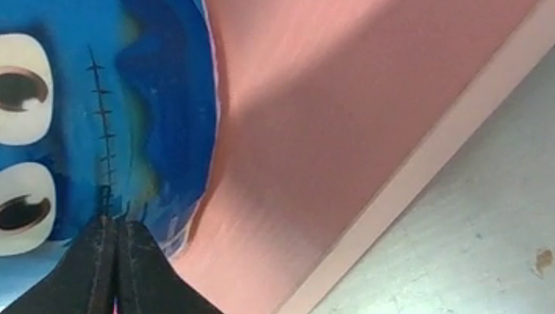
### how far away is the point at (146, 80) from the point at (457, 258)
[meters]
0.076 m

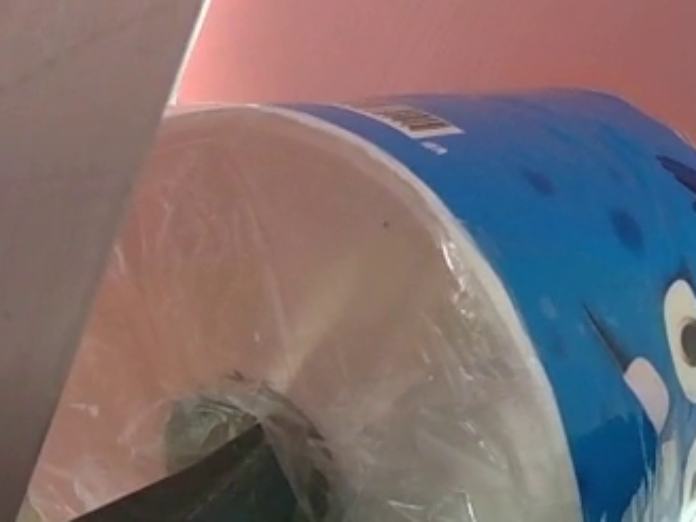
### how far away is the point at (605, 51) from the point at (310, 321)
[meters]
0.124 m

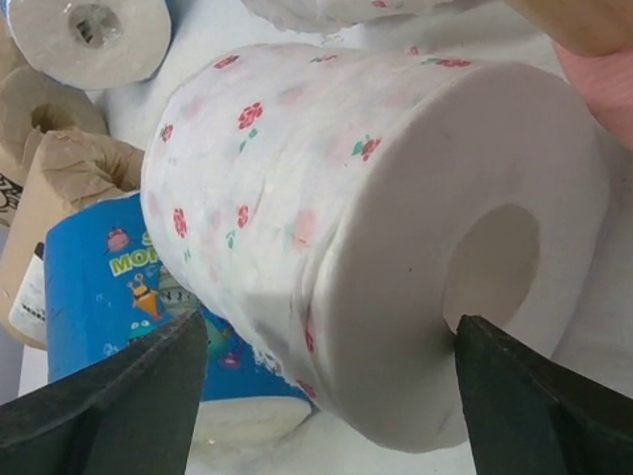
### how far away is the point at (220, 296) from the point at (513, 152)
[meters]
0.086 m

